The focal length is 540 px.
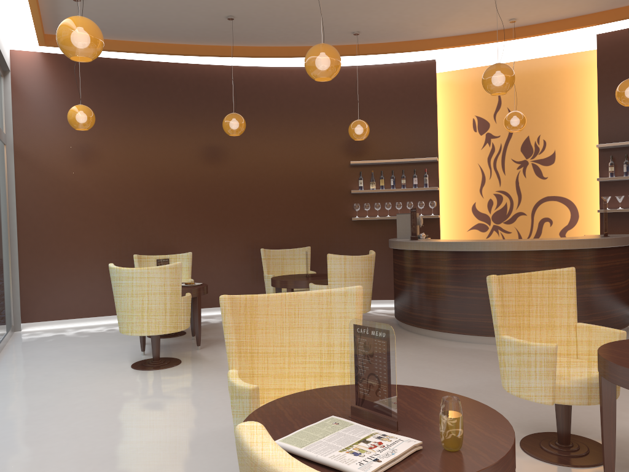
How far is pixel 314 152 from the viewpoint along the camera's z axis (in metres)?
8.59

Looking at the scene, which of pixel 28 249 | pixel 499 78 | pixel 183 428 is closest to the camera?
pixel 183 428

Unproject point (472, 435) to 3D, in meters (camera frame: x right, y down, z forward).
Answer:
(0.48, 0.61, 1.66)

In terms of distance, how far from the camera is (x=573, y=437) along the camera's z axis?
326cm

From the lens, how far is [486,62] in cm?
886

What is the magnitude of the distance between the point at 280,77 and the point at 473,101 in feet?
10.4

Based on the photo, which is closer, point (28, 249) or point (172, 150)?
point (28, 249)

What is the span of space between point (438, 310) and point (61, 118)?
5685 mm

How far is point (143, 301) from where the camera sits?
5.00 m

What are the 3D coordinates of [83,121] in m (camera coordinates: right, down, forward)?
(-2.62, -1.29, 6.16)

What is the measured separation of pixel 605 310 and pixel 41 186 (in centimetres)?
720

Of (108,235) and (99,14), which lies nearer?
(99,14)

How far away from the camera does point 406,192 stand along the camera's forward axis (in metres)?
8.51

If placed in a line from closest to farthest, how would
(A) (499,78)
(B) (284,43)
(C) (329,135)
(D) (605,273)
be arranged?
(A) (499,78), (D) (605,273), (B) (284,43), (C) (329,135)

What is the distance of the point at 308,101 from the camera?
856cm

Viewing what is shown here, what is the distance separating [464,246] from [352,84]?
3856 millimetres

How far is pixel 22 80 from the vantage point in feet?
24.2

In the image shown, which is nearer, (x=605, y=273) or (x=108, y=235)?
(x=605, y=273)

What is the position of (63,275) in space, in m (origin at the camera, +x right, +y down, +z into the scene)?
(-3.50, 0.54, 7.61)

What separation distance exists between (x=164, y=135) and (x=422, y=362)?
5.14 m

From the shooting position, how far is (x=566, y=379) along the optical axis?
115 inches

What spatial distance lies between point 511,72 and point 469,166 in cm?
404

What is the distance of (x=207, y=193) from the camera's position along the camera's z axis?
8286 mm
